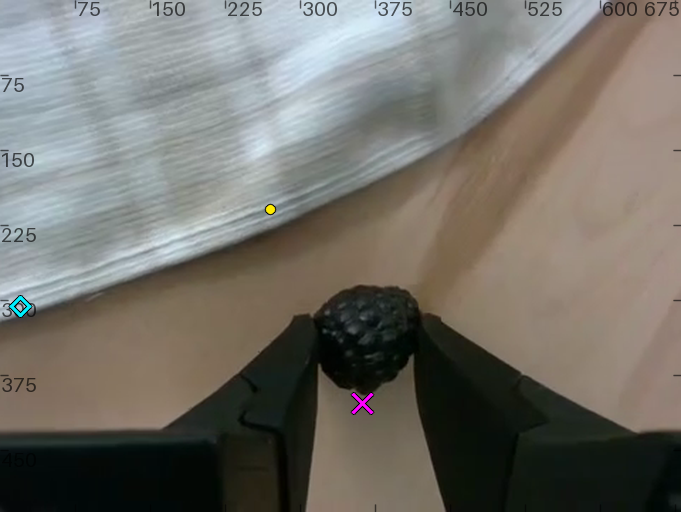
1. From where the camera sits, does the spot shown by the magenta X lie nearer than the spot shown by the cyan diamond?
No
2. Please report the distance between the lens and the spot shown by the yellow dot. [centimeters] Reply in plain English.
It's roughly 10.5 centimetres from the lens.
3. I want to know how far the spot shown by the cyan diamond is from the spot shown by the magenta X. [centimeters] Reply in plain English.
Best guess: 8.4 centimetres.
